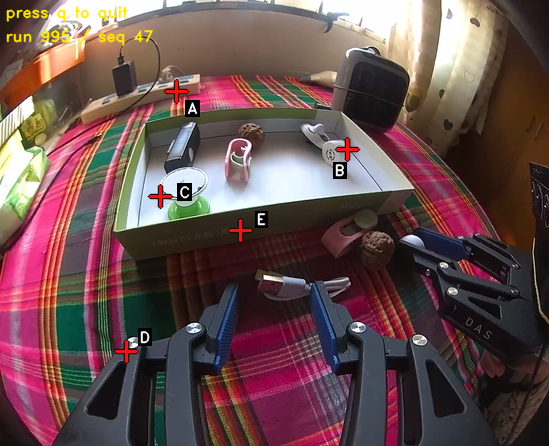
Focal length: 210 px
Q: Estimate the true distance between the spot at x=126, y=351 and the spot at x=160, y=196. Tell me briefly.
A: Roughly 13.2 centimeters.
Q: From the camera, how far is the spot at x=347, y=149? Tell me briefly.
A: 19.5 centimeters or so.
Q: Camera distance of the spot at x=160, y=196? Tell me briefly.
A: Its depth is about 15.8 centimeters.
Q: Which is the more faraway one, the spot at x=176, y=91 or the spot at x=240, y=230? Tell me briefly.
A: I think the spot at x=176, y=91.
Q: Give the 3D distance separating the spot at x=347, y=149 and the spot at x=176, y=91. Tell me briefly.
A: Estimated: 31.1 centimeters.
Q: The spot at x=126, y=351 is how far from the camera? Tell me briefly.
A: About 5.7 centimeters.
